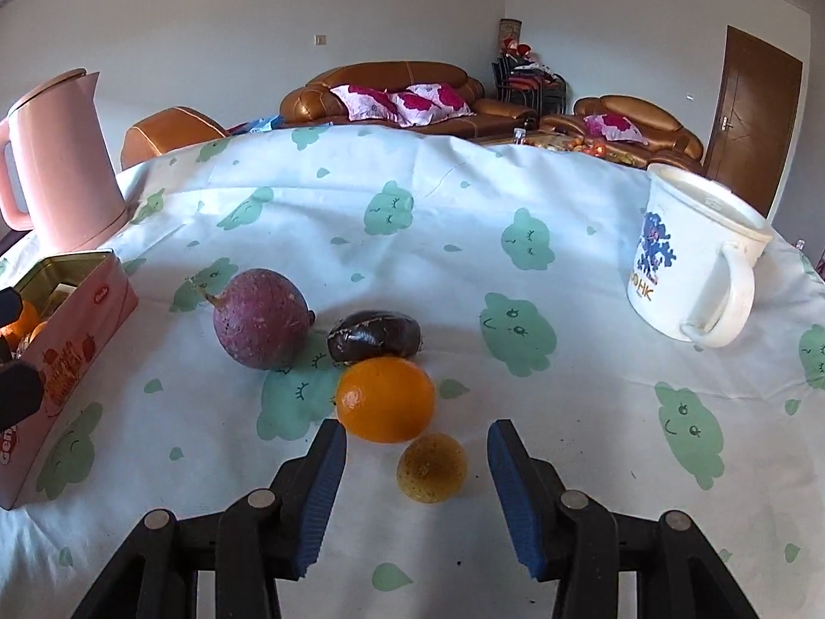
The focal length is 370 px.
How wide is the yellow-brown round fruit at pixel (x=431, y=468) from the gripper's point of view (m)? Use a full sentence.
The yellow-brown round fruit at pixel (x=431, y=468) is approximately 0.026 meters in width.
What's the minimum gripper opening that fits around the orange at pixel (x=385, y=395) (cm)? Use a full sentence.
A grasp on the orange at pixel (x=385, y=395) requires a jaw opening of about 3.9 centimeters.
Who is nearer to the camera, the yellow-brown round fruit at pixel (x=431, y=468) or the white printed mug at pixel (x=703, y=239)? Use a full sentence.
In this photo, of the yellow-brown round fruit at pixel (x=431, y=468) and the white printed mug at pixel (x=703, y=239), the one closer to the camera is the yellow-brown round fruit.
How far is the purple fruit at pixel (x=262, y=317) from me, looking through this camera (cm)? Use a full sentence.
The estimated depth of the purple fruit at pixel (x=262, y=317) from the camera is 15.4 centimeters.
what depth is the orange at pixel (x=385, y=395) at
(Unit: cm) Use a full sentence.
The estimated depth of the orange at pixel (x=385, y=395) from the camera is 13.7 centimeters.
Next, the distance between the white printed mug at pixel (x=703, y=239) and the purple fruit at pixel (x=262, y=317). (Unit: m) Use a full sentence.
The vector from the white printed mug at pixel (x=703, y=239) to the purple fruit at pixel (x=262, y=317) has a length of 0.235 meters.
